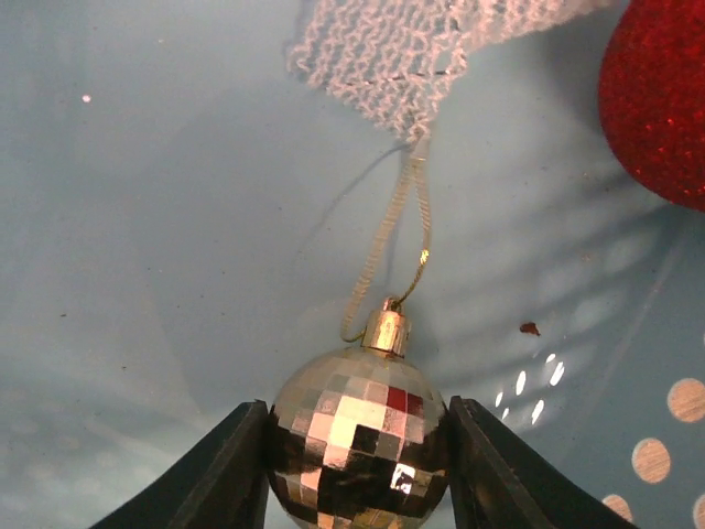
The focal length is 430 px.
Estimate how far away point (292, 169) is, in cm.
9.5
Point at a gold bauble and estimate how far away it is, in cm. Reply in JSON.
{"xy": [356, 449], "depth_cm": 7.6}
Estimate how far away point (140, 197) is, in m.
0.095
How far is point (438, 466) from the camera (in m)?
0.081
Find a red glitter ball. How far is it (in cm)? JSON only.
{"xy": [652, 76], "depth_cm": 7.0}
